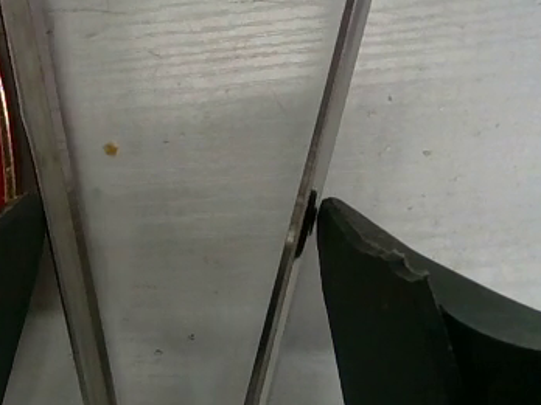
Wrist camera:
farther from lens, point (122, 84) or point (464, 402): point (122, 84)
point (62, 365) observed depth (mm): 179
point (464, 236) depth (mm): 176
